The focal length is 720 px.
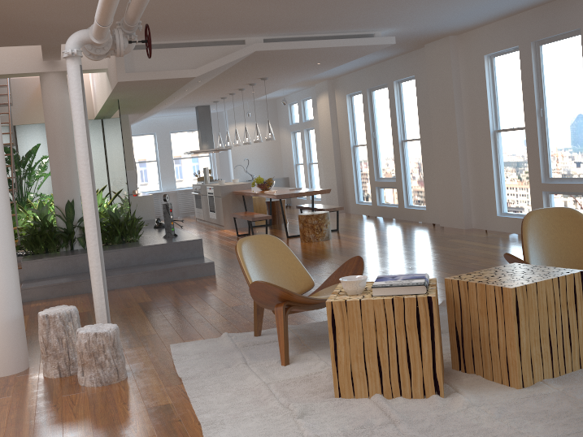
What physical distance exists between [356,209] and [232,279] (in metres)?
6.67

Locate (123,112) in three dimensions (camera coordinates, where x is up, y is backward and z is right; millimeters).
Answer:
(1792, -12080, -2843)

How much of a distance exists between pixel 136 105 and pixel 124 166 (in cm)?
151

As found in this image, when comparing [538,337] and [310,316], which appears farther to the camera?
[310,316]

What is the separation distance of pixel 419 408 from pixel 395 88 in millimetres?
9083

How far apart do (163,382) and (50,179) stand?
944cm

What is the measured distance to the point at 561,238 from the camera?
4.98m

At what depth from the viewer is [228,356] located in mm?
4744

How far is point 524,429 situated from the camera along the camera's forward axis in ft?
10.4

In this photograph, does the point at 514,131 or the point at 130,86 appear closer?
the point at 130,86

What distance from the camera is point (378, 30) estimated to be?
886 centimetres

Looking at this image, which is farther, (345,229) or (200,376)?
(345,229)

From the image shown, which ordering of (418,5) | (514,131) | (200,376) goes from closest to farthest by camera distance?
(200,376) < (418,5) < (514,131)

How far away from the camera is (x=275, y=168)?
1828 centimetres

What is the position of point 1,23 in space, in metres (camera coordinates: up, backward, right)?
(1.75, -6.37, -2.60)

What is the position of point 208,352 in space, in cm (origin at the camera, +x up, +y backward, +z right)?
(-90, -487, -56)

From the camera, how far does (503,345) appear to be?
370 cm

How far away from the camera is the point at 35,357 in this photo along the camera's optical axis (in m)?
5.22

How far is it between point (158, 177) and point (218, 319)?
41.1 ft

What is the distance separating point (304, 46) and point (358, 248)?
8.70 feet

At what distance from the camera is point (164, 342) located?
17.4 ft

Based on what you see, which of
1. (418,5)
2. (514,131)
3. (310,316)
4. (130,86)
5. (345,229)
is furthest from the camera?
(345,229)

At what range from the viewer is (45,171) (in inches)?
508
